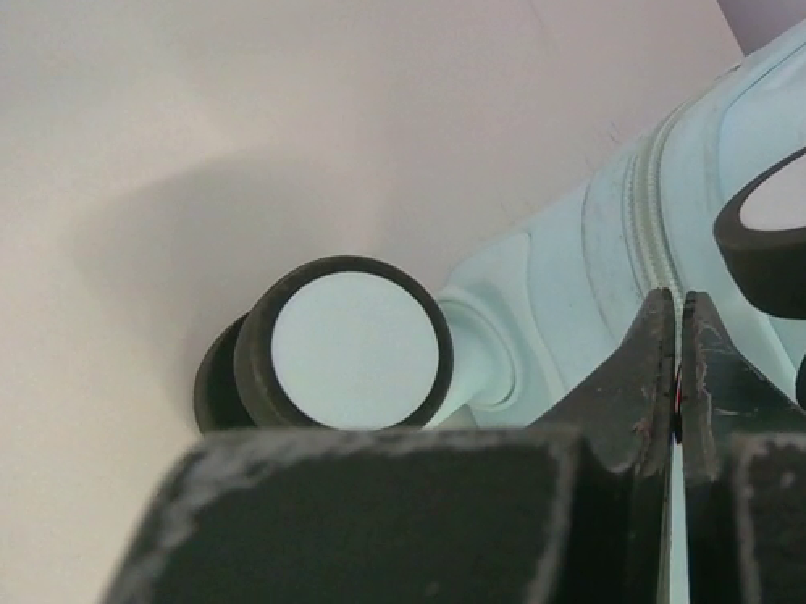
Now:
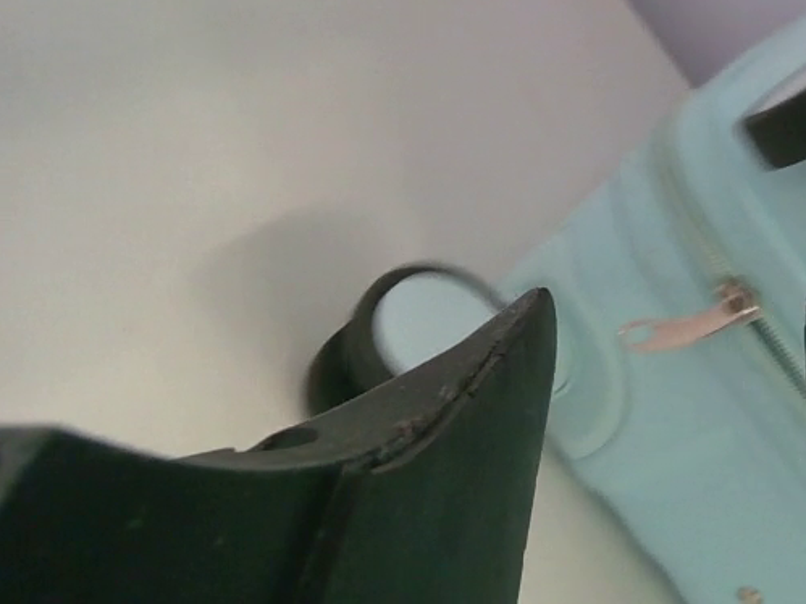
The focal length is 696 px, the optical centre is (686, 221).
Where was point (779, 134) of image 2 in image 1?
[764, 278]
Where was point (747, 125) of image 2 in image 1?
[725, 245]
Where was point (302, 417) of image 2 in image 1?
[188, 417]
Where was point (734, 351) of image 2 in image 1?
hidden
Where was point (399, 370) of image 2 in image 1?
[290, 399]
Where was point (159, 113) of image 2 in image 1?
[47, 29]
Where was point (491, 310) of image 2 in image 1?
[423, 322]
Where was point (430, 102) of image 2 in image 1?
[412, 31]
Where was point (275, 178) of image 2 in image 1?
[197, 119]
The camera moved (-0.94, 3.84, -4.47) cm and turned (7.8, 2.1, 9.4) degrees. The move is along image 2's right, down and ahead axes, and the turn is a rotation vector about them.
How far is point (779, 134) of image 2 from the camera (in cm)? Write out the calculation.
Same point in image 1: (764, 278)
Lens distortion: small
Corrected for the turn = (764, 278) rotated by (-7.8, -2.1, -9.4) degrees = (756, 362)
Shift in y = 362 - 134 = 228 px
Pixels from centre = 362 - 221 = 141 px
Depth = (focal length × move down - pixels from centre × move ahead) / shift = (696 × 3.84 - 141 × (-4.47)) / 228 = (2672.64 - (-630.27)) / 228 = 3302.91 / 228 = 14.5 cm
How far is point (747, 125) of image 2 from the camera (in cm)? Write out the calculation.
Same point in image 1: (725, 245)
Lens distortion: small
Corrected for the turn = (725, 245) rotated by (-7.8, -2.1, -9.4) degrees = (711, 336)
Shift in y = 336 - 125 = 211 px
Pixels from centre = 336 - 221 = 115 px
Depth = (focal length × move down - pixels from centre × move ahead) / shift = (696 × 3.84 - 115 × (-4.47)) / 211 = (2672.64 - (-514.05)) / 211 = 3186.69 / 211 = 15.1 cm
